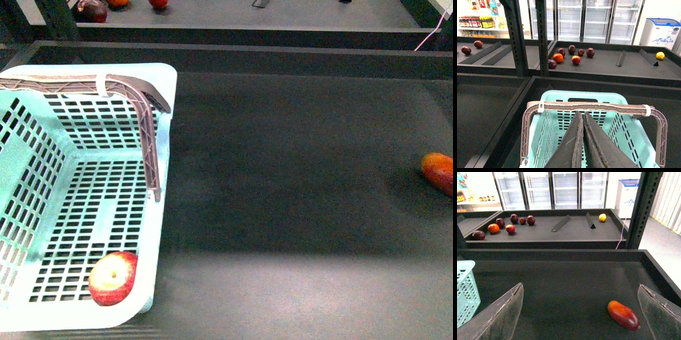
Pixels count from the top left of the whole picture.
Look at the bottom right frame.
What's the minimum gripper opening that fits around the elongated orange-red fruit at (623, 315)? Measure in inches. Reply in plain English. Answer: The real-world width of the elongated orange-red fruit at (623, 315) is close to 3 in.
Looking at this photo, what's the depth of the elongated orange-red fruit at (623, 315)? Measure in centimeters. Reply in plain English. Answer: The estimated depth of the elongated orange-red fruit at (623, 315) from the camera is 47 cm.
